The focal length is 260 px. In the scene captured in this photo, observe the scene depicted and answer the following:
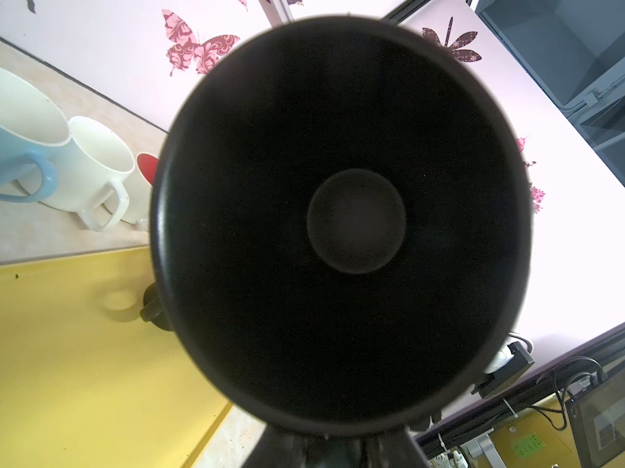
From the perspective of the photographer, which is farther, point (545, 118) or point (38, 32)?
point (545, 118)

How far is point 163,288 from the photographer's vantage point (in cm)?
6.7

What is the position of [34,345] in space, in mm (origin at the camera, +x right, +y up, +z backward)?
(-260, -98, -271)

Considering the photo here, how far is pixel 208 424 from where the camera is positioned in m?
0.38

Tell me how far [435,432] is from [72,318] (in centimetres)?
77.0

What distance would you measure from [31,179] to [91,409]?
0.772 ft

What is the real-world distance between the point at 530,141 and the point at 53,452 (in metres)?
1.03

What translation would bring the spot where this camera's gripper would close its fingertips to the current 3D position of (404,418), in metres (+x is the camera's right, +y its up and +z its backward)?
(0.012, 0.010, 0.041)

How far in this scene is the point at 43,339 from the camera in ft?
0.91

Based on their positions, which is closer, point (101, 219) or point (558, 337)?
point (101, 219)

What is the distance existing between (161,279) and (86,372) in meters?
0.33

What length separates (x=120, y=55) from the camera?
56.2cm

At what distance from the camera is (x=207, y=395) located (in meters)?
0.41

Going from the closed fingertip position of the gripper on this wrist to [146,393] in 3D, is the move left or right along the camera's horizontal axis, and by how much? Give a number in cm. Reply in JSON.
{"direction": "left", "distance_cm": 20.3}

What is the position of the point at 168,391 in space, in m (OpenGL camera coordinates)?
(-0.182, -0.189, -0.359)

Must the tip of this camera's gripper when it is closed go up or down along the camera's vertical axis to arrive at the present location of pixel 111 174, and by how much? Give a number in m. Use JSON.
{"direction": "up", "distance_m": 0.119}

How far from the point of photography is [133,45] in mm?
561

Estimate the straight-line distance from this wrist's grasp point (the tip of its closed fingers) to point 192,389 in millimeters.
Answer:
376

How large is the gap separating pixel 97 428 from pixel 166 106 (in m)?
0.68

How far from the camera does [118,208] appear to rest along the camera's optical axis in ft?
1.20

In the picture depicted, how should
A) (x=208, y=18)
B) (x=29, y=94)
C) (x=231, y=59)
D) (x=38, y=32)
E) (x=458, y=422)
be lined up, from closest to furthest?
(x=231, y=59), (x=29, y=94), (x=38, y=32), (x=208, y=18), (x=458, y=422)

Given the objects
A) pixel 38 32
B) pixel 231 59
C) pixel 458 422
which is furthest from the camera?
pixel 458 422

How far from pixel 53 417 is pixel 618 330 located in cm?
102.6

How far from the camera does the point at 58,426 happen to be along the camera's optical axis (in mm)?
257

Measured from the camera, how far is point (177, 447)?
333 mm

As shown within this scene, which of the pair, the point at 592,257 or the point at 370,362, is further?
the point at 592,257

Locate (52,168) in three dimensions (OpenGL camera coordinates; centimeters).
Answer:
(-25.2, 6.1, -27.3)
